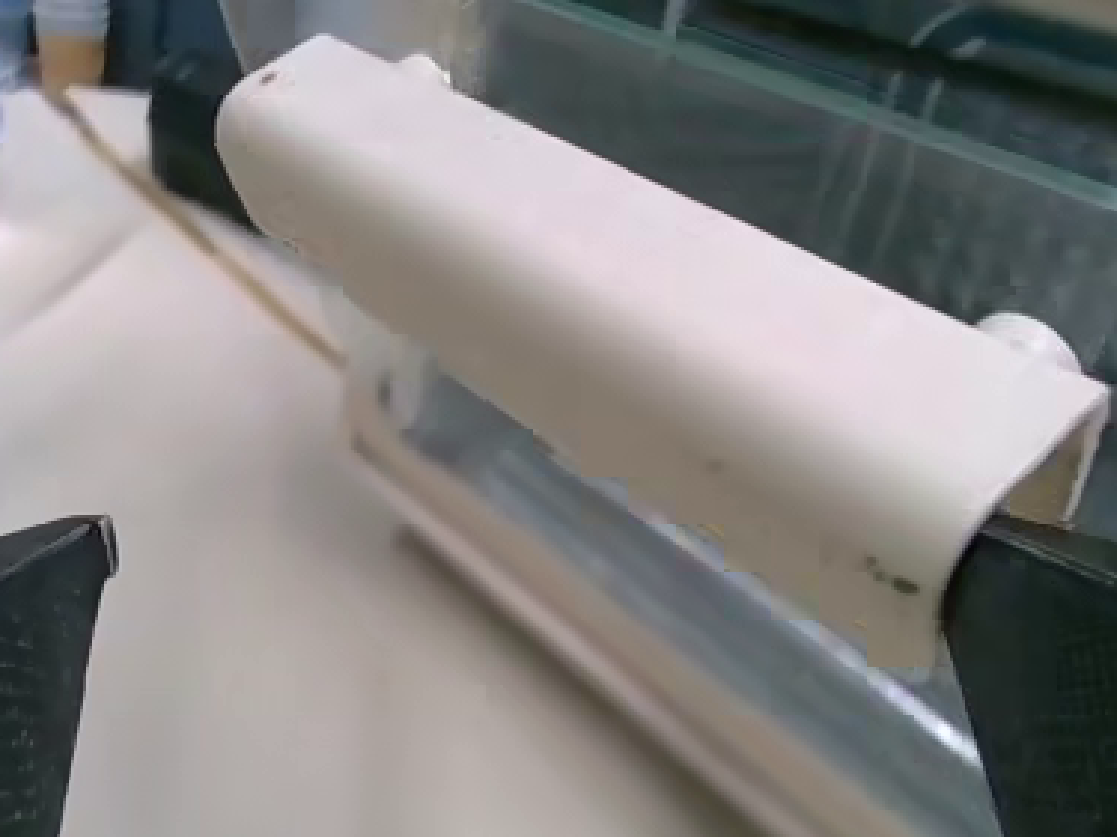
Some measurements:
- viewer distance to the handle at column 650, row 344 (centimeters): 11.1
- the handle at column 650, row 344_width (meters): 0.030
